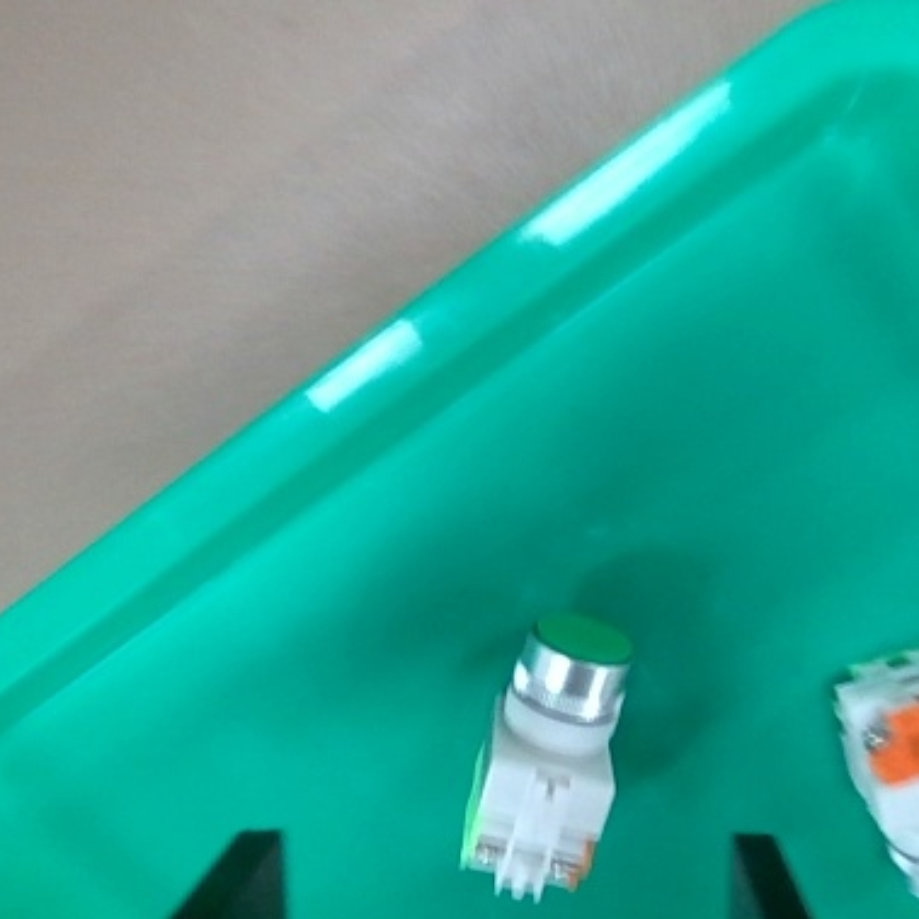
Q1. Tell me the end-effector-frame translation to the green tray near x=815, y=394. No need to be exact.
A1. Right by 7 cm, up by 9 cm and forward by 8 cm.

